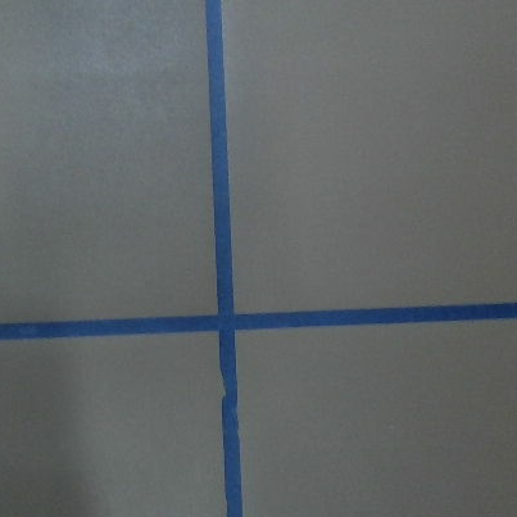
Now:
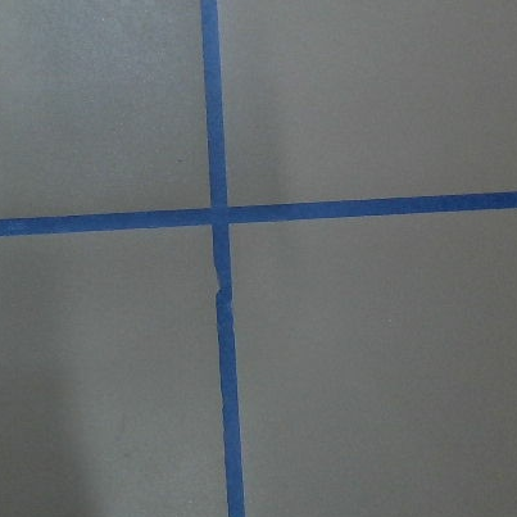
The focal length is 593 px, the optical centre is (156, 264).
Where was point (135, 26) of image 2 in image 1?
[147, 138]
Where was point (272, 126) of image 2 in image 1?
[278, 236]
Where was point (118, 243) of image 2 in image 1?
[127, 347]
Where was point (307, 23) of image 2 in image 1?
[312, 138]
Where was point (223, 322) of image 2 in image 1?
[229, 427]
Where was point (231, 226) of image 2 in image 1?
[237, 332]
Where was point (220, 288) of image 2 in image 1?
[225, 391]
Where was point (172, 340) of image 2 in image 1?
[178, 444]
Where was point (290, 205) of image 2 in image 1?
[295, 313]
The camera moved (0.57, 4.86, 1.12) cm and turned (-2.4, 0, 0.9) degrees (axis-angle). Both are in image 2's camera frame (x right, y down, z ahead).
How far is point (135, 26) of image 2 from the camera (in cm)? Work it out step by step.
Same point in image 1: (147, 138)
Lens distortion: small
Corrected for the turn = (147, 138) rotated by (2.4, 0, -0.9) degrees = (145, 112)
Shift in y = 112 − 26 = 86 px
Pixels from centre = 112 − 264 = -152 px
Depth = (focal length × move down − pixels from centre × move ahead) / shift = (593 × 4.86 − (-152) × 1.12) / 86 = (2881.98 − (-170.24)) / 86 = 3052.22 / 86 = 35.5 cm
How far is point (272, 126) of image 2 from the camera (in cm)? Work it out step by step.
Same point in image 1: (278, 236)
Lens distortion: small
Corrected for the turn = (278, 236) rotated by (2.4, 0, -0.9) degrees = (278, 209)
Shift in y = 209 − 126 = 83 px
Pixels from centre = 209 − 264 = -55 px
Depth = (focal length × move down − pixels from centre × move ahead) / shift = (593 × 4.86 − (-55) × 1.12) / 83 = (2881.98 − (-61.6)) / 83 = 2943.58 / 83 = 35.5 cm
